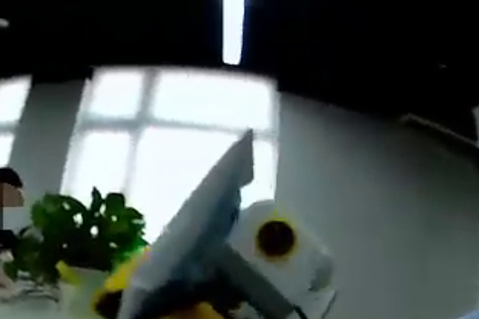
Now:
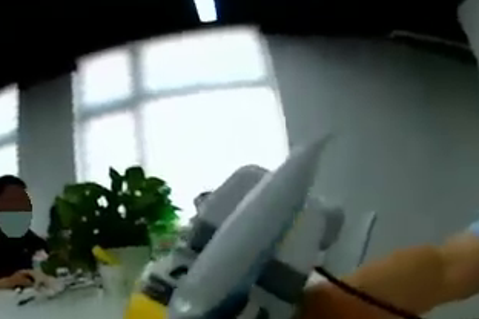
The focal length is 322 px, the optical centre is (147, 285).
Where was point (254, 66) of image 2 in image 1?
[261, 118]
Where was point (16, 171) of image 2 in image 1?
[7, 161]
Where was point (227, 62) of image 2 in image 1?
[237, 107]
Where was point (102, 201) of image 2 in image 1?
[77, 218]
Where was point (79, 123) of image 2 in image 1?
[78, 131]
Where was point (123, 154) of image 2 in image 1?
[112, 174]
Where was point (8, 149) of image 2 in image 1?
[4, 138]
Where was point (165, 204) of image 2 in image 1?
[136, 236]
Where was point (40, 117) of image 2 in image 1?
[43, 115]
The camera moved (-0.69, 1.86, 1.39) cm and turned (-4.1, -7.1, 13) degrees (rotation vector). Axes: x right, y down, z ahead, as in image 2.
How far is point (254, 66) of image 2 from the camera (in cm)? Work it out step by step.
Match in image 1: (261, 118)
Lens distortion: too large to triangulate
Depth ≈ 208.6 cm
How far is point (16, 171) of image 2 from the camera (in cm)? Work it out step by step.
Match in image 1: (7, 161)
Lens distortion: too large to triangulate
Depth ≈ 284.3 cm
